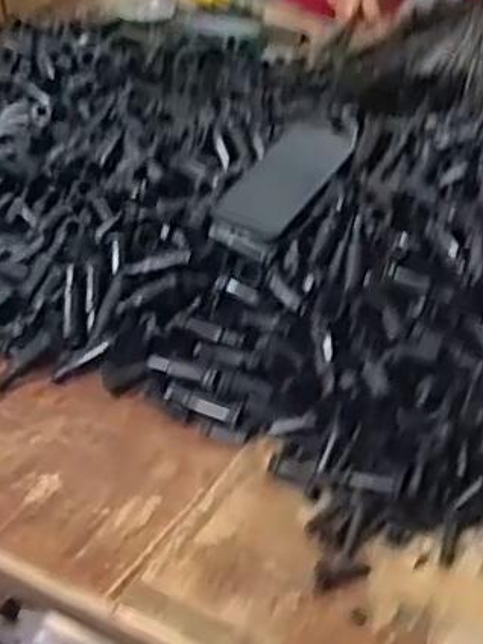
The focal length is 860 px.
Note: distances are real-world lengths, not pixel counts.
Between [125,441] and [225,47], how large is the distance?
73.9cm

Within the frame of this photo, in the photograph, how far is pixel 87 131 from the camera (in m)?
1.008

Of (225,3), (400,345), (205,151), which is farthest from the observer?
(225,3)

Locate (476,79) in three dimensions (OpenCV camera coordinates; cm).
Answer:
(28.3, -29.0, 103.7)

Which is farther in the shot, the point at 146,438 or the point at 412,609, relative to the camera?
the point at 146,438

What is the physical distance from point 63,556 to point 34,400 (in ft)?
0.575

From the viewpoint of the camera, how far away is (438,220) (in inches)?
29.54

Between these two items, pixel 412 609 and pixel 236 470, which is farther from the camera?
pixel 236 470

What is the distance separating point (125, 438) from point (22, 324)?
0.545 ft

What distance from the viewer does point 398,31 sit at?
49.57 inches

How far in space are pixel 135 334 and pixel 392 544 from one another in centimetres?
29.2

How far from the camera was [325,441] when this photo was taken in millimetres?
653

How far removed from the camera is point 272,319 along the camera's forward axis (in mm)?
735

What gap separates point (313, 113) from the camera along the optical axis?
35.69 inches

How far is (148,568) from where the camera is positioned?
593 mm

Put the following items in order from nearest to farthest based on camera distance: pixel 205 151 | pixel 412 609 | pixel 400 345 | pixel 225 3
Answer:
pixel 412 609 < pixel 400 345 < pixel 205 151 < pixel 225 3

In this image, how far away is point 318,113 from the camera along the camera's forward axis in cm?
91.0

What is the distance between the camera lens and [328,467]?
0.640m

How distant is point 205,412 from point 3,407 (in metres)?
0.173

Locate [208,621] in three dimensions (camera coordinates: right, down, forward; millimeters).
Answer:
(-21, 195, 555)

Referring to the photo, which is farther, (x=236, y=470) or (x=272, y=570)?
(x=236, y=470)

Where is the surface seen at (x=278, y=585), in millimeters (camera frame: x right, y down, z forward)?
(25, 177, 572)

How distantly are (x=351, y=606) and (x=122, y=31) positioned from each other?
2.823 ft
